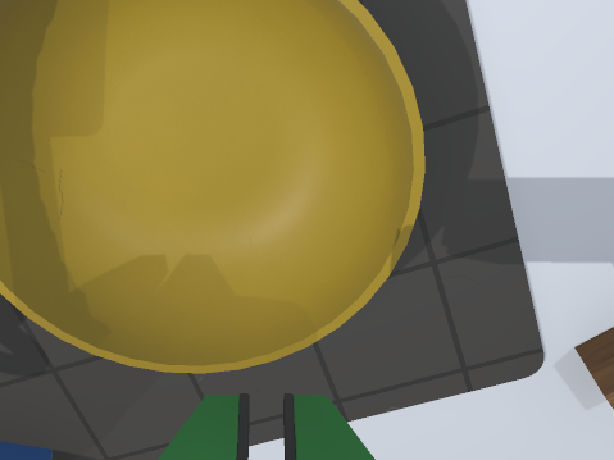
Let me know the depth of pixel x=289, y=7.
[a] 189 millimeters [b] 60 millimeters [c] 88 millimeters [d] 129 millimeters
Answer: a
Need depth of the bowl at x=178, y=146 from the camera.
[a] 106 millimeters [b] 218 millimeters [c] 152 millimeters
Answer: b
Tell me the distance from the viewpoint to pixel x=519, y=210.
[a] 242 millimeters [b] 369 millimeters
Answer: a
